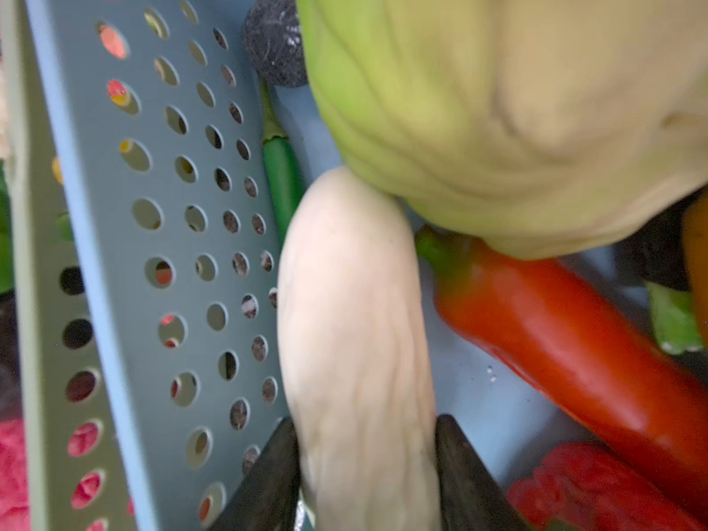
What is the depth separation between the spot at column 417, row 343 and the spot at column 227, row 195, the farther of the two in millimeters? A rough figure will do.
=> 29 mm.
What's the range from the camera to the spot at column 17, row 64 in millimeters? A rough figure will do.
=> Maybe 75 mm.
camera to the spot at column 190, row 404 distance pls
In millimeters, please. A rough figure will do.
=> 80 mm or so.
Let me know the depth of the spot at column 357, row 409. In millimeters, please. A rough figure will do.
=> Looks like 72 mm.
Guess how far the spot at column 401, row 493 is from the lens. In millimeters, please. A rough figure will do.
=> About 71 mm.
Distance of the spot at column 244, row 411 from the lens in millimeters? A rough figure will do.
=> It's 97 mm away.
